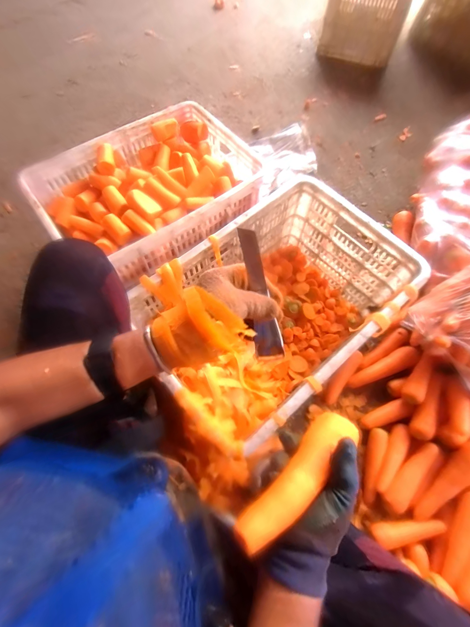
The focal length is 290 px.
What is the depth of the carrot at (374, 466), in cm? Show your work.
Opposite edges: (382, 428), (365, 504)
Physical size ≈ 18.0 cm
Size in the image = √((382 - 365)² + (504 - 428)²) = 78 px
Depth = focal length × physical size / size in the image = 290 × 18.0 / 78 = 66.9 cm
